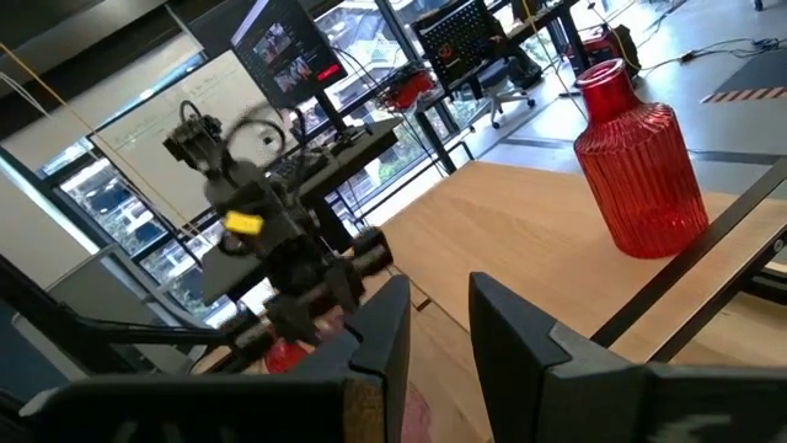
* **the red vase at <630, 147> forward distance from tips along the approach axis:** 14 cm.
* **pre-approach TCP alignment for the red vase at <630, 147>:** Right by 12 cm, then up by 2 cm.
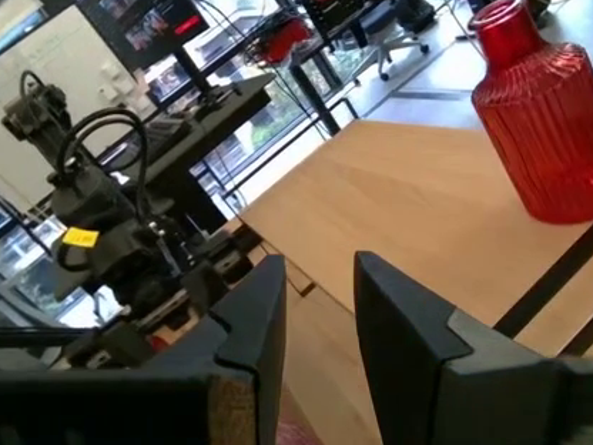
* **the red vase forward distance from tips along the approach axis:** 14 cm.
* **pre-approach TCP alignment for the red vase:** Right by 12 cm, then up by 2 cm.
